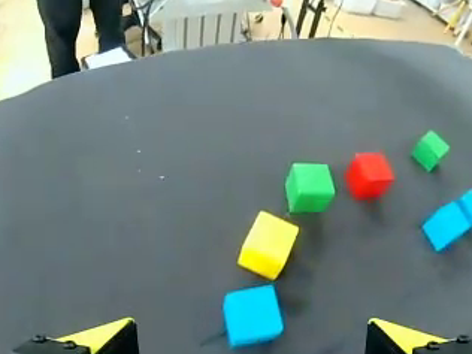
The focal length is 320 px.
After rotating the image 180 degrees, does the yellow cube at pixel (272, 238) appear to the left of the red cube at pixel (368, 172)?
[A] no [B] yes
A
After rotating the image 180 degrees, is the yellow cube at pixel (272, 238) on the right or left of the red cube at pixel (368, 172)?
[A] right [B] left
A
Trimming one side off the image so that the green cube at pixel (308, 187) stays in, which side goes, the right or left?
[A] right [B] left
B
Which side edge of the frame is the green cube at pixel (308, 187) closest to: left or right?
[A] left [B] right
B
